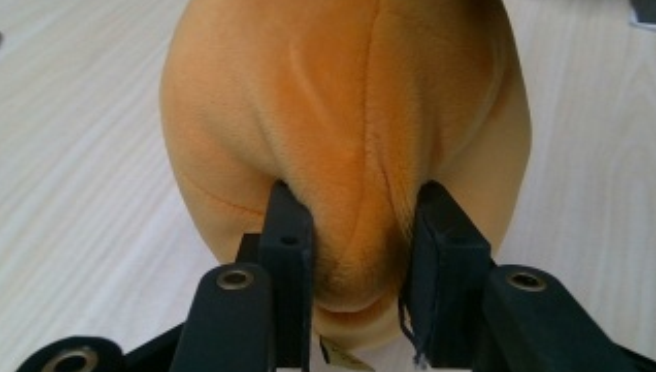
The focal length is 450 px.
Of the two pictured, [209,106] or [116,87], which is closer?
[209,106]

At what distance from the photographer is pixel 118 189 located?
24.7 cm

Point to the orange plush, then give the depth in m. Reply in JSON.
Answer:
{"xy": [343, 96], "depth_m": 0.083}

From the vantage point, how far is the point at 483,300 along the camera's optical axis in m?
0.072

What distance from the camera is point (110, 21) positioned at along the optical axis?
0.346 metres

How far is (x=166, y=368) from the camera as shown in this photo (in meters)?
0.066

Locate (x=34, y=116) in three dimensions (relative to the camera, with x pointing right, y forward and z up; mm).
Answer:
(-190, 282, 45)

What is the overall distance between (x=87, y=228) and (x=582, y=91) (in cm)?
30.6

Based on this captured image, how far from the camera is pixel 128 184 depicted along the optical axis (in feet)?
0.814

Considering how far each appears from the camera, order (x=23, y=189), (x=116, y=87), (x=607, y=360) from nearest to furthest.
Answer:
1. (x=607, y=360)
2. (x=23, y=189)
3. (x=116, y=87)

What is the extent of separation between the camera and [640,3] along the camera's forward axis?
34.3cm

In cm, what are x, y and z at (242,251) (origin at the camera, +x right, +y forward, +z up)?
(-1.7, 8.8, -1.3)

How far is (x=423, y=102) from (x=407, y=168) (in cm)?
1.3

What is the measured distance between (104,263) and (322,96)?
0.183 metres

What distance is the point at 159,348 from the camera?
0.066m

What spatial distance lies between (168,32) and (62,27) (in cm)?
8.7

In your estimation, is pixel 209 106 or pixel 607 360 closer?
pixel 607 360

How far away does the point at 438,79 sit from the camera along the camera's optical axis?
89mm
